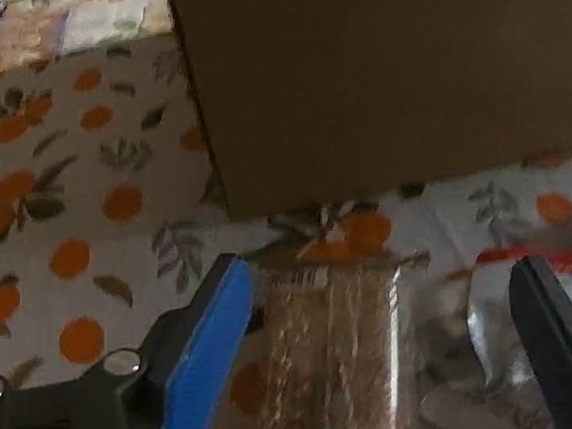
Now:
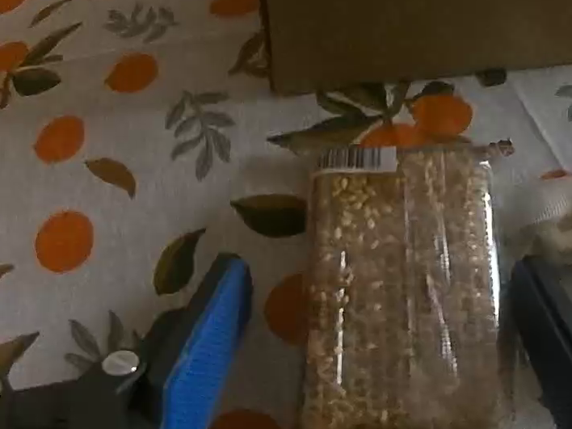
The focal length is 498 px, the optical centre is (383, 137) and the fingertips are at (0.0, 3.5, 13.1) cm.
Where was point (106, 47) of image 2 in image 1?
[99, 178]
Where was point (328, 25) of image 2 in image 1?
[265, 171]
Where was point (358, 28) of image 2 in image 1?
[289, 171]
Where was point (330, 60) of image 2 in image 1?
[274, 190]
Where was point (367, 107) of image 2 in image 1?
[306, 227]
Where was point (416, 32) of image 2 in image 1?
[344, 162]
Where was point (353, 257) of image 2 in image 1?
[291, 351]
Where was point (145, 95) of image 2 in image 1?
[134, 223]
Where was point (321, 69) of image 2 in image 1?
[268, 199]
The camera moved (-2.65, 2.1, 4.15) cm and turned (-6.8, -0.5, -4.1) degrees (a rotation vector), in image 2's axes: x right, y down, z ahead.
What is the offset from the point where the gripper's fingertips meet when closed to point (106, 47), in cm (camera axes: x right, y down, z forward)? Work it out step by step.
Match in image 1: (99, 178)
Lens distortion: too large to triangulate
Depth ~ 17.4 cm
Right of the camera ~ -11.1 cm
Down from the camera ~ -3.6 cm
Offset = (right, down, depth) - fingertips = (-11.1, -3.6, 17.4) - (0.0, 3.5, 13.1) = (-11.1, -7.1, 4.3) cm
Would the fingertips close on that exact spot? no
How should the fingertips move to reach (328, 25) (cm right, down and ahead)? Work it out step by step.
Match in image 1: (265, 171)
Lens distortion: small
Corrected for the turn = (265, 171) rotated by (6.8, 0.5, 4.1) degrees = (270, 104)
Parallax in y = 104 - 25 = 79 px
Pixels from centre = 104 - 137 = -33 px
Depth = (focal length * move down - pixels from centre * move ahead) / parallax = (498 * 2.1 - (-33) * 4.15) / 79 = (1045.8 - (-136.95)) / 79 = 1182.75 / 79 = 15.0 cm
Right of the camera = (x - centre x) * depth / focal length = (328 - 383) * 15.0 / 498 = -1.7 cm
Down from the camera = (y - centre y) * depth / focal length = (25 - 137) * 15.0 / 498 = -3.4 cm
Offset = (right, down, depth) - fingertips = (-1.7, -3.4, 15.0) - (0.0, 3.5, 13.1) = (-1.7, -6.9, 1.9) cm
Would the fingertips close on that exact spot? no
